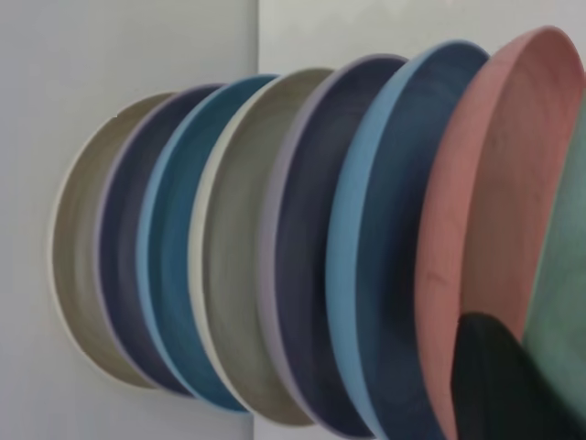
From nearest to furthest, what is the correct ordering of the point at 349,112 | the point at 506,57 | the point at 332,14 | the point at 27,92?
the point at 506,57 < the point at 349,112 < the point at 27,92 < the point at 332,14

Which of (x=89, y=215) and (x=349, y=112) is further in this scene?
(x=89, y=215)

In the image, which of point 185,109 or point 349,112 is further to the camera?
point 185,109

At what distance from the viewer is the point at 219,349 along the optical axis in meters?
0.25

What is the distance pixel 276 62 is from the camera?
0.46 metres

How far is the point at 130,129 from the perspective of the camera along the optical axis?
32.7 cm

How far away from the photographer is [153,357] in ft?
0.98

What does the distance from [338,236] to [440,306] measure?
50 millimetres

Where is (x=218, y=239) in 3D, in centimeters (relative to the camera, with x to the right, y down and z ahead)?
(-3.6, 0.6, 25.2)

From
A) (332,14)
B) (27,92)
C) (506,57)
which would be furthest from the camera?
(332,14)

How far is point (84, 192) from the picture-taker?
314 mm

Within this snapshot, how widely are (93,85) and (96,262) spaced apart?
0.12 m

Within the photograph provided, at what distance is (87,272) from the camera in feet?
1.03

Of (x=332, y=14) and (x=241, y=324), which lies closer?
(x=241, y=324)

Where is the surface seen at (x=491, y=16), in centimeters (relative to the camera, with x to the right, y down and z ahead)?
(12.8, -14.1, 37.8)

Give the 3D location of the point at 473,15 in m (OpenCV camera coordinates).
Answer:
(0.118, -0.144, 0.384)

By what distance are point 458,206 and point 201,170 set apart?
141 mm

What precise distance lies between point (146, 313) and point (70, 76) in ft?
0.50

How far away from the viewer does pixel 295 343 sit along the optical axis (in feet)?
0.78

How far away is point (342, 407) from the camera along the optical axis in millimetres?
260

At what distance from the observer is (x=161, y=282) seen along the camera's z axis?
0.26 m

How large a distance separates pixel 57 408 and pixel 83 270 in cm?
8.2

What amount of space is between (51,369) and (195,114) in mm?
169
